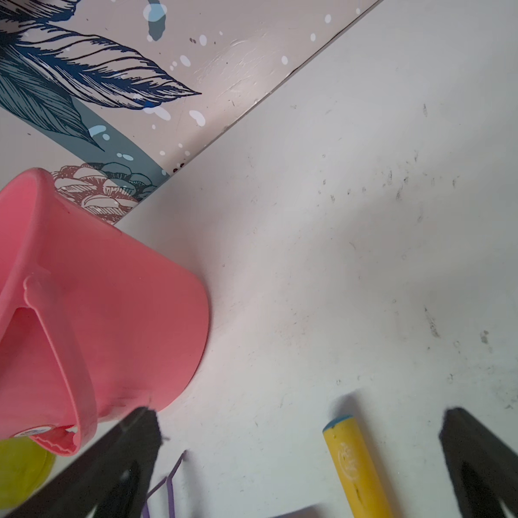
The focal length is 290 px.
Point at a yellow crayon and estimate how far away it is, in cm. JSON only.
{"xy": [343, 436], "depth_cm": 19.9}
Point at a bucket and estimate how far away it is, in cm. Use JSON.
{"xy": [58, 335], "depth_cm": 17.5}
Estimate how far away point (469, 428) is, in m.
0.08
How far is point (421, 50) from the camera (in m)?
0.32
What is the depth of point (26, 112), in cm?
42.7
